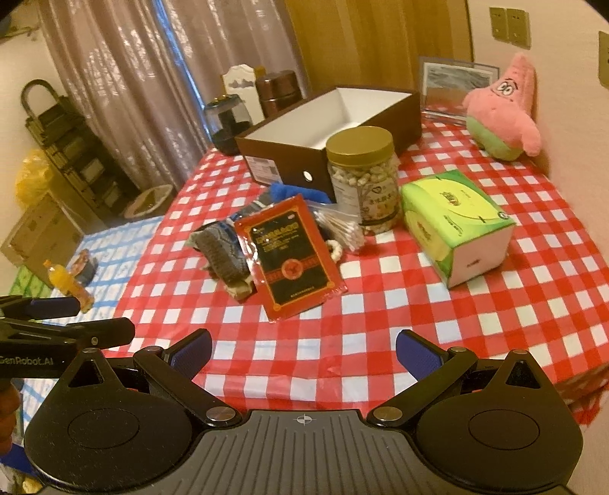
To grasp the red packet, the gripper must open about 10.7 cm.
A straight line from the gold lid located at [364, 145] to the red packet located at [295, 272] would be 18.9 cm long.
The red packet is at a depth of 37.6 cm.
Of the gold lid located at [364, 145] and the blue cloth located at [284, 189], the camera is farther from the blue cloth.
